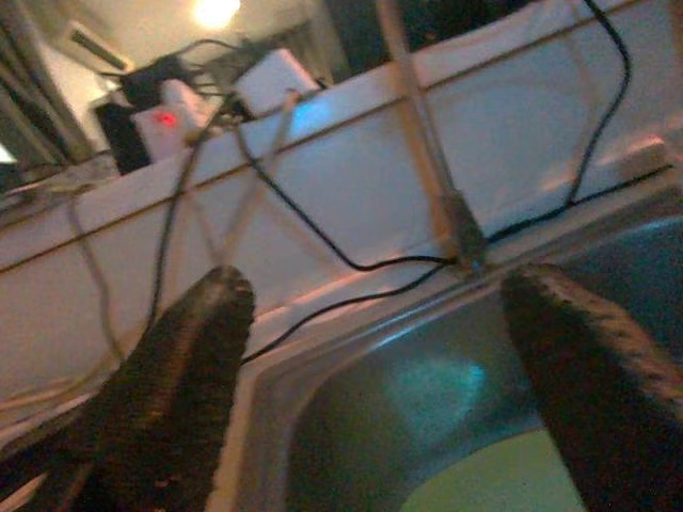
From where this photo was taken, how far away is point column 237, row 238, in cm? 46.1 cm
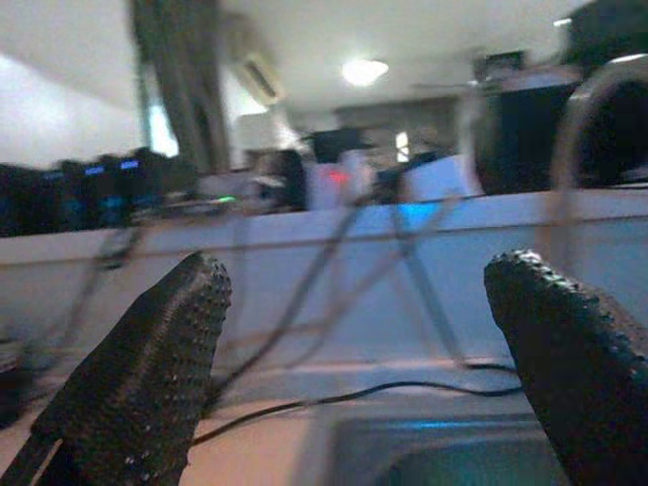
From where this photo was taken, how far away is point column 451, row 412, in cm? 45.1 cm
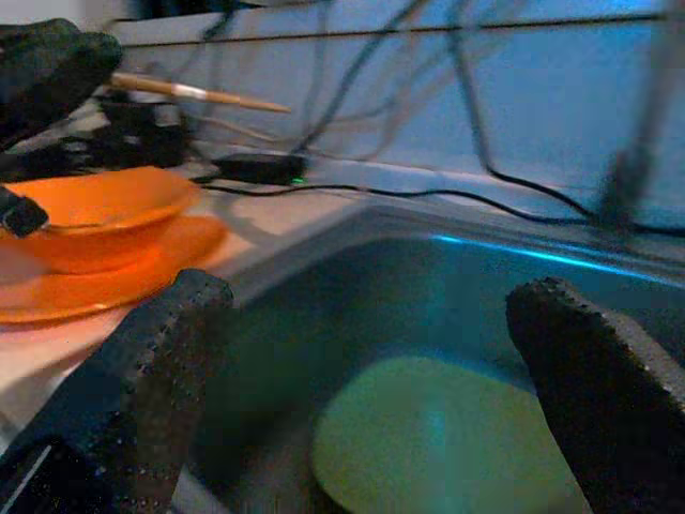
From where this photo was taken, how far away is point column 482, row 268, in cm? 44.1 cm
